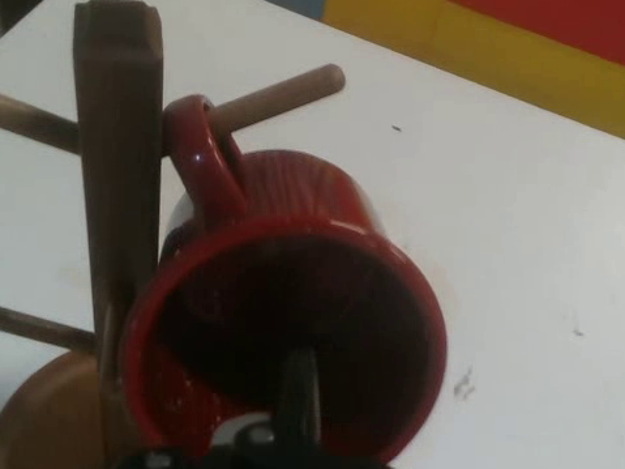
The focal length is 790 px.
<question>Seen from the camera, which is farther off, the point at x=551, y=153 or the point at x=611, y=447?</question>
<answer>the point at x=551, y=153</answer>
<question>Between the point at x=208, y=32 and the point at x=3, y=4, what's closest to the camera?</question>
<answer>the point at x=208, y=32</answer>
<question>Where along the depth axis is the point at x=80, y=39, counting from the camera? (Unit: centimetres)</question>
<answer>around 21.0 centimetres</answer>
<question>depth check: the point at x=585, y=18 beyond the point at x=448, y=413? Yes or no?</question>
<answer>yes</answer>
